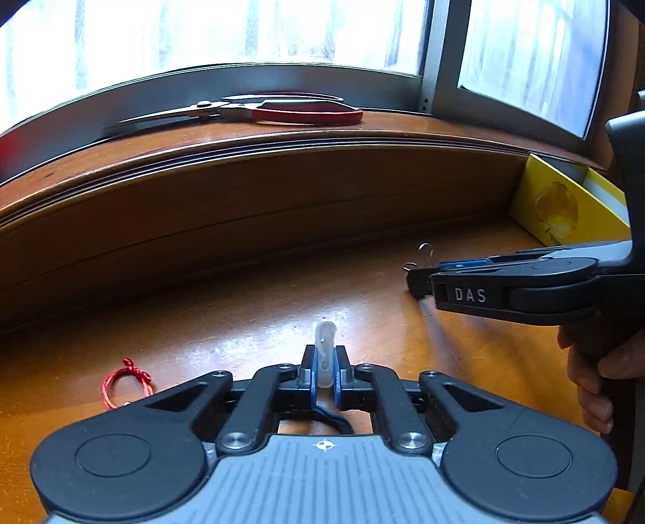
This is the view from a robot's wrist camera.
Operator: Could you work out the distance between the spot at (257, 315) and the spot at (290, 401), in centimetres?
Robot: 10.4 centimetres
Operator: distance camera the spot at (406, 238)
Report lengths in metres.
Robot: 0.276 metres
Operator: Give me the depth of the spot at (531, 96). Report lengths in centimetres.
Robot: 55.4 centimetres
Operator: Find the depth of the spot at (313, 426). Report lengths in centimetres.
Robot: 14.2 centimetres
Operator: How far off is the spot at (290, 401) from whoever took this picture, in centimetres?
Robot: 9.6 centimetres
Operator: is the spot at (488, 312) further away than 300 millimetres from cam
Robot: No
